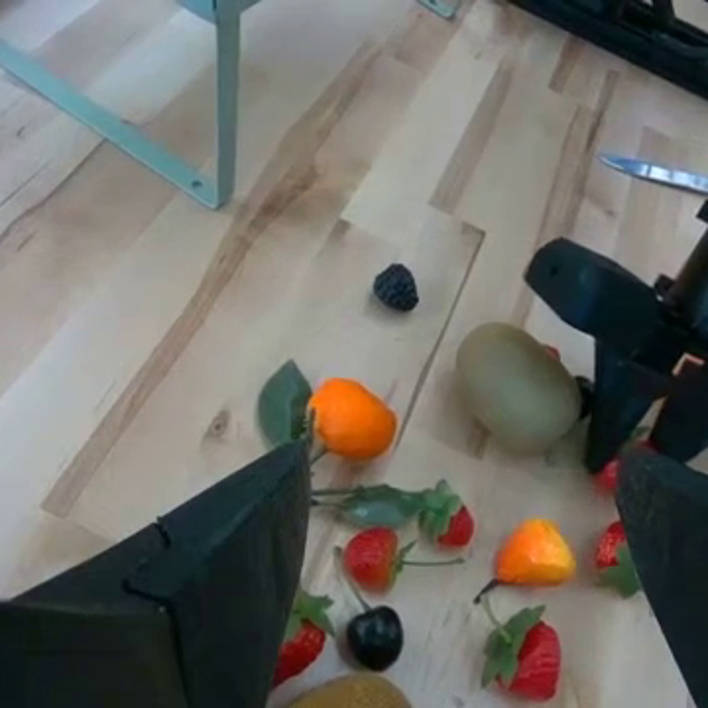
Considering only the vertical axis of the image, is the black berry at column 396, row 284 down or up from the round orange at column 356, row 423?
up
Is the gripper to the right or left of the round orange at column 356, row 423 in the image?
right
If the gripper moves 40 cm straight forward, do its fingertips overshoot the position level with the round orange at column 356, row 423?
yes
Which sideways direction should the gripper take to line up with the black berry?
left
